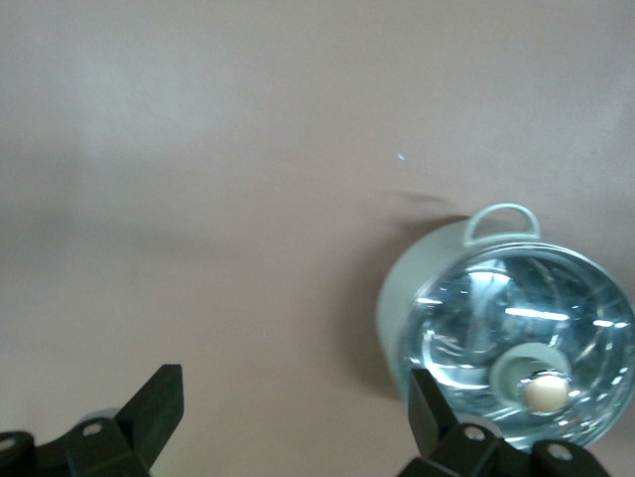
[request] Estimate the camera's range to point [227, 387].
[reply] 21.5 in
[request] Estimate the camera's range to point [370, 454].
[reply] 22.1 in
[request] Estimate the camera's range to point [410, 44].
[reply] 17.5 in
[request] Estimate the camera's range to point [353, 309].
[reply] 20.4 in
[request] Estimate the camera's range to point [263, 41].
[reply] 17.7 in
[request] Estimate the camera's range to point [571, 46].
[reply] 17.3 in
